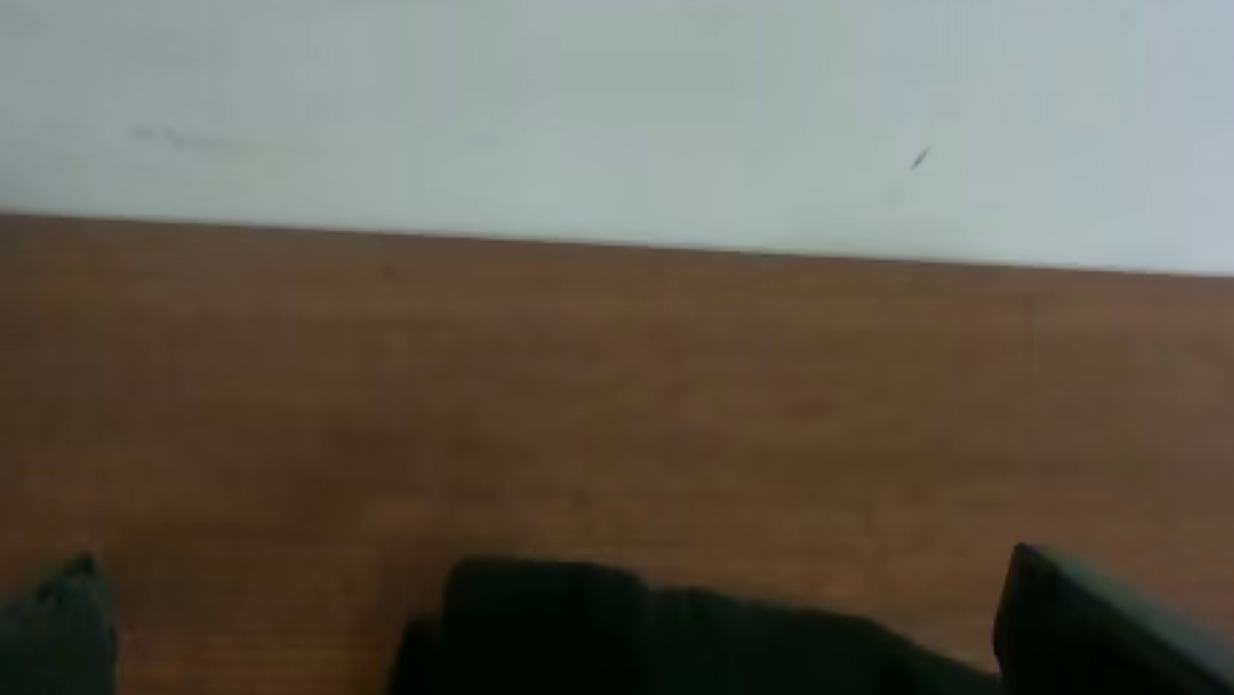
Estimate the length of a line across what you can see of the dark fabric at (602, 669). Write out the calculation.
Physical span ≈ 10.9 cm
Endpoints: (396, 669), (969, 669)
Span in pixels = 969 − 396 = 573 px
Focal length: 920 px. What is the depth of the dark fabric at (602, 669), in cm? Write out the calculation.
Depth = focal length × physical span ÷ span in pixels = 920 × 10.9 ÷ 573 = 17.5 cm
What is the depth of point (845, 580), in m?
0.192
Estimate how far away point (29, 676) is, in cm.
8.0
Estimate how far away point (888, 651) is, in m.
0.176
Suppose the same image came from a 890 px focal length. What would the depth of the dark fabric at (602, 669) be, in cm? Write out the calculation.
Depth = focal length × physical span ÷ span in pixels = 890 × 10.9 ÷ 573 = 16.9 cm
